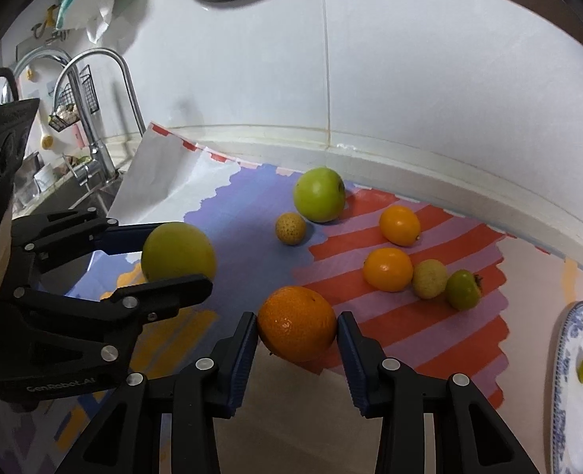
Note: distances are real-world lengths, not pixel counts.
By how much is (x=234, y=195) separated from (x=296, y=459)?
0.26m

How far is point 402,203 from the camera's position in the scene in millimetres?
223

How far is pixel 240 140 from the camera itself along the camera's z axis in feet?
0.98

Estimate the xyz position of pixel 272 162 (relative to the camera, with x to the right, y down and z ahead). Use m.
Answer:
(-0.023, -0.092, 0.292)

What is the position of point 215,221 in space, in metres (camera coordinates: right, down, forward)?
(-0.078, -0.016, 0.241)

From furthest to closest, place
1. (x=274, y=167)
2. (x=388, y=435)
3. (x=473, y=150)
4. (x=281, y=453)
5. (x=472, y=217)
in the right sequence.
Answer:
(x=274, y=167) > (x=472, y=217) > (x=473, y=150) > (x=281, y=453) > (x=388, y=435)

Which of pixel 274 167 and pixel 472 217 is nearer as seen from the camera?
pixel 472 217

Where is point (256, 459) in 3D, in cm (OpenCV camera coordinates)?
(-1.9, 11.6, 8.8)

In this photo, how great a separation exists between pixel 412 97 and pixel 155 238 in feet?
0.75

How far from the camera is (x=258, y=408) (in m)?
0.11

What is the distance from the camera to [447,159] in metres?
0.19

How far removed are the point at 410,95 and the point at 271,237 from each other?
0.603 ft

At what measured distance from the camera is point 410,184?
21.7 cm

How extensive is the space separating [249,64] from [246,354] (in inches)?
11.28

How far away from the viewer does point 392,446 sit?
37mm

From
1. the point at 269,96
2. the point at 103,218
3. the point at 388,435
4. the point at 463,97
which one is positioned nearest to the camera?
the point at 388,435

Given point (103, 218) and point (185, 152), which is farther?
point (185, 152)

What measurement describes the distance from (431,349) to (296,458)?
0.343 ft

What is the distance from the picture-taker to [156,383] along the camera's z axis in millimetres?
62

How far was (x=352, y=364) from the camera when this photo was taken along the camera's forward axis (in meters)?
0.08

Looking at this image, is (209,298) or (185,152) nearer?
(209,298)

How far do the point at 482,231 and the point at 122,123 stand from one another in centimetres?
69.6

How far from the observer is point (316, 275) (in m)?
0.18
